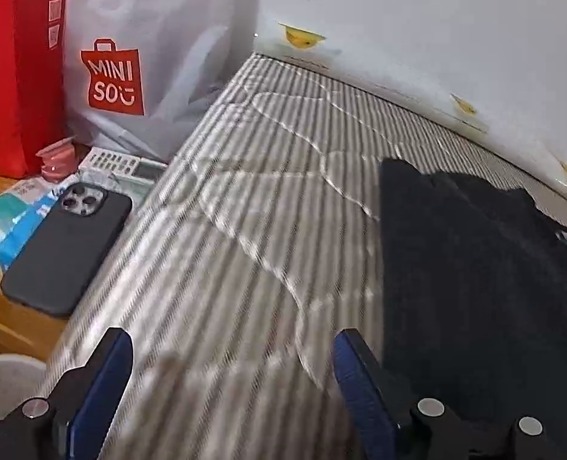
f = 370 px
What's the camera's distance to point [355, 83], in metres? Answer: ~0.446 metres.
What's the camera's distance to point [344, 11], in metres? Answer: ~0.444 metres.
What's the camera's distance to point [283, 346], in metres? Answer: ~0.164 metres.
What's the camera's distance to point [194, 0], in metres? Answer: ~0.367 metres.
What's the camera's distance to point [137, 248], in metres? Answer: ~0.177 metres.
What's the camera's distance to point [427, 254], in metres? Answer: ~0.227 metres.
